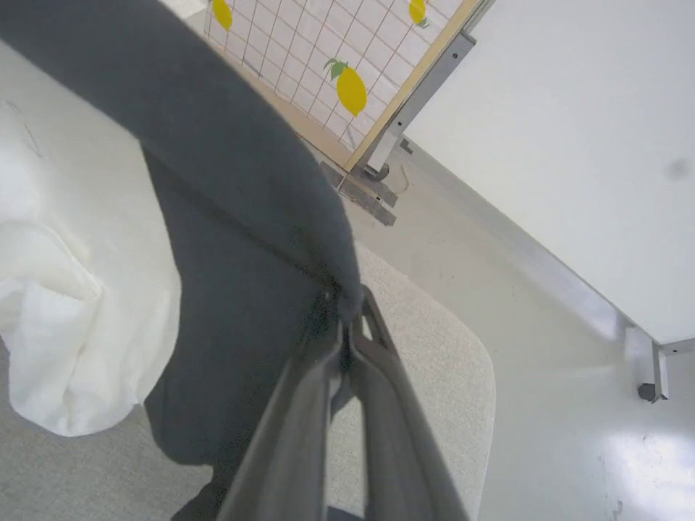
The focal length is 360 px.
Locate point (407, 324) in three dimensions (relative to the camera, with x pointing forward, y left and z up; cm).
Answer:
(41.9, -6.9, -7.5)

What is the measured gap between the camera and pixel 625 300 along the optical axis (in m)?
1.10

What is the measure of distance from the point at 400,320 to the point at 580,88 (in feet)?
2.29

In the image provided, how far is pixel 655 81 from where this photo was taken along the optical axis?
0.69 meters

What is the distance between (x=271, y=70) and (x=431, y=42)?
382 mm

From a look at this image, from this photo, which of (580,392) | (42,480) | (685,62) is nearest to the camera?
(42,480)

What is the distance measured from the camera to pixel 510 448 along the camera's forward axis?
2.899 feet

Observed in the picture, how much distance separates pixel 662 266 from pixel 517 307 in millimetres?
375

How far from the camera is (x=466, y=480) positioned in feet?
1.24

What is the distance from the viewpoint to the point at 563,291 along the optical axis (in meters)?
1.20

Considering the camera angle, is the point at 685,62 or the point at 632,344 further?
the point at 632,344

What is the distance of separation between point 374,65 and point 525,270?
2.606ft

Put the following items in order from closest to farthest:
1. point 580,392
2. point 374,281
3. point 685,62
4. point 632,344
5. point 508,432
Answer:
point 374,281, point 685,62, point 508,432, point 580,392, point 632,344

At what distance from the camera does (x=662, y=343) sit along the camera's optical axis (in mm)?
1154

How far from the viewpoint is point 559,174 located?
2.987ft

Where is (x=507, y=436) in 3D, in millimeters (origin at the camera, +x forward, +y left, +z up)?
(893, -394, -435)

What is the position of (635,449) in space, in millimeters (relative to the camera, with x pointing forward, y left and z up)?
(1063, -854, -561)

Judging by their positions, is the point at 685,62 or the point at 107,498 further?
the point at 685,62

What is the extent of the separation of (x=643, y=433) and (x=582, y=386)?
0.27m

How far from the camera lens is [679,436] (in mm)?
1159

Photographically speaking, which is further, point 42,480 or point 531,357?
point 531,357

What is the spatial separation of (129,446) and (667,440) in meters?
1.53

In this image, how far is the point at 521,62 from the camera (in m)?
0.77
